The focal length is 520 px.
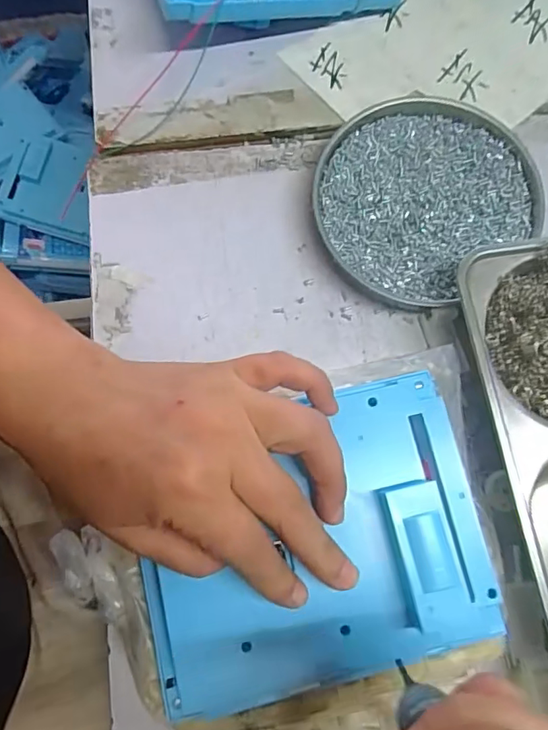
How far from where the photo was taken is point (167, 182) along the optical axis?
346 mm

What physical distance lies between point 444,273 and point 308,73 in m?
0.168

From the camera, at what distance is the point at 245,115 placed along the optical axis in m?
0.346

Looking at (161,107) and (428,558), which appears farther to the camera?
(161,107)

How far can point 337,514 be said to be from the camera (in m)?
0.234

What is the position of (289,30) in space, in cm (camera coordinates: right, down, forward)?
(1.1, -23.3, 36.1)

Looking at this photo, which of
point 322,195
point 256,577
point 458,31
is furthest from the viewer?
point 458,31

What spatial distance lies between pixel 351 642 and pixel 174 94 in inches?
13.42

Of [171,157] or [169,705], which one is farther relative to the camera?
[171,157]

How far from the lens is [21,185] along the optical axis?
26.92 inches

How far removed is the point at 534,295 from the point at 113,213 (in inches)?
10.31

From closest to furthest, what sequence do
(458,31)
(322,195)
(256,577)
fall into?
(256,577), (322,195), (458,31)

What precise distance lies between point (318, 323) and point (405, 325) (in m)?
0.054

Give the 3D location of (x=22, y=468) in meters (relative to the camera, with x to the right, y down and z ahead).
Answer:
(-0.168, 0.069, 0.349)

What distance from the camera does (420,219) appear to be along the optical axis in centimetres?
33.0

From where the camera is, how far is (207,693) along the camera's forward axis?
0.232 metres

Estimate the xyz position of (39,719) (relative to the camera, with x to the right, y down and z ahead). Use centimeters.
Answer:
(-14.9, 22.6, 33.4)

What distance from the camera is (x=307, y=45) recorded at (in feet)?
1.185

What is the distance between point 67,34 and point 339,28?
1.006 meters

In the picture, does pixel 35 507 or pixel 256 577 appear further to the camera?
pixel 35 507

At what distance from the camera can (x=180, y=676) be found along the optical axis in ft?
0.771

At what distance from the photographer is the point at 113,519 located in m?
0.206
